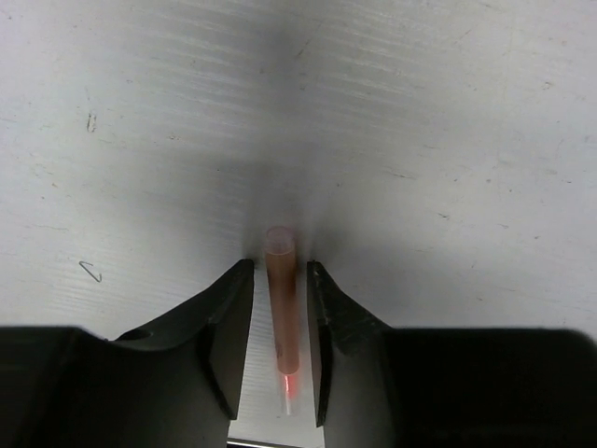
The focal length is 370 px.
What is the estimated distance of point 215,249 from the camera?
5.72 inches

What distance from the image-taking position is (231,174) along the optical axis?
0.412 ft

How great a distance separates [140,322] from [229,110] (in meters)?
0.114

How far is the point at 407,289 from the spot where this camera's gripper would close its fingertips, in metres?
0.056

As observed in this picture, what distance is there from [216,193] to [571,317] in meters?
0.165

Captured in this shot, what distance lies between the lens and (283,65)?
0.344 ft

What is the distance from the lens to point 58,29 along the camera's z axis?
3.97 inches

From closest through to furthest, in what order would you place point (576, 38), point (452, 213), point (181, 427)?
1. point (181, 427)
2. point (576, 38)
3. point (452, 213)

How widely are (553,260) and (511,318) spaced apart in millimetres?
35

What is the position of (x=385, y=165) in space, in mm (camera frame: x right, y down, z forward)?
(31, -21, 122)

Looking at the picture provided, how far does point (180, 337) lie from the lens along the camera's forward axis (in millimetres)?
73

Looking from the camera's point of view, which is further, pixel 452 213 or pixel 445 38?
pixel 452 213

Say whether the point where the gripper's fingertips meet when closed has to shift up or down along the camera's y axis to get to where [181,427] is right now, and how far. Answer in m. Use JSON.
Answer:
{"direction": "down", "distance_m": 0.020}

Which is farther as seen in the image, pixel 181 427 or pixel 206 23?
pixel 206 23

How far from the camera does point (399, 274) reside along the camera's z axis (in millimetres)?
151

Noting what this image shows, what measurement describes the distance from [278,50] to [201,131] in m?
0.035

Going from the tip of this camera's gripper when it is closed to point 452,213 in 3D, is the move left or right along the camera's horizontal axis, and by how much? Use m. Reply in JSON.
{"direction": "right", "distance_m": 0.064}

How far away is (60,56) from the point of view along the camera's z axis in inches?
4.13

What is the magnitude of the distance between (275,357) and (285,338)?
0.081ft

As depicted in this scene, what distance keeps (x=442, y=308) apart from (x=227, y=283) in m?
0.101

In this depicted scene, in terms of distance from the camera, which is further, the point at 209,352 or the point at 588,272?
the point at 588,272

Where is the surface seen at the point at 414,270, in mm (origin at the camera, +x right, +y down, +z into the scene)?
(50, 17, 149)

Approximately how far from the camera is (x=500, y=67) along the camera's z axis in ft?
0.340

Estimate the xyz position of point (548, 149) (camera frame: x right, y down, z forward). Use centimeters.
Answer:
(8.3, -2.5, 11.7)

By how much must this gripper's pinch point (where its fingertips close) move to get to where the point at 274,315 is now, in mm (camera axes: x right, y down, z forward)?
(-2, 22, 13)

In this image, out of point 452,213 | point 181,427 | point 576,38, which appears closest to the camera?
point 181,427

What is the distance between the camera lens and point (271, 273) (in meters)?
0.144
